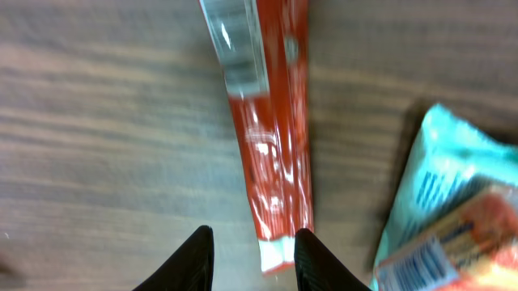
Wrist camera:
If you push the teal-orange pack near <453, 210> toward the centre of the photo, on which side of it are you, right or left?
right

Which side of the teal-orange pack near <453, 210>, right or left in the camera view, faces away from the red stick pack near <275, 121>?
right

